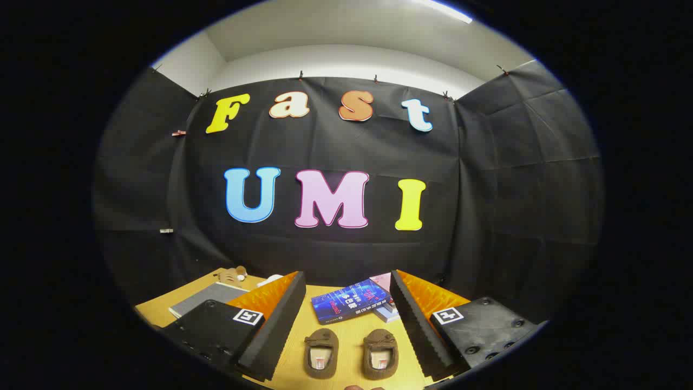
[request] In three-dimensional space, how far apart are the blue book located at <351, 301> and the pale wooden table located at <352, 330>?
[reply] Approx. 13.6 cm
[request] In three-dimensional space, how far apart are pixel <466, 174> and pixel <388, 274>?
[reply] Approx. 86.4 cm
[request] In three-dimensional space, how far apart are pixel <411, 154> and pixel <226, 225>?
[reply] Approx. 117.5 cm
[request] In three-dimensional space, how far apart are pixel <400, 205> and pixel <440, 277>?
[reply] Approx. 65.2 cm
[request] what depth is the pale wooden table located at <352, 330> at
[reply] Approx. 43.9 cm
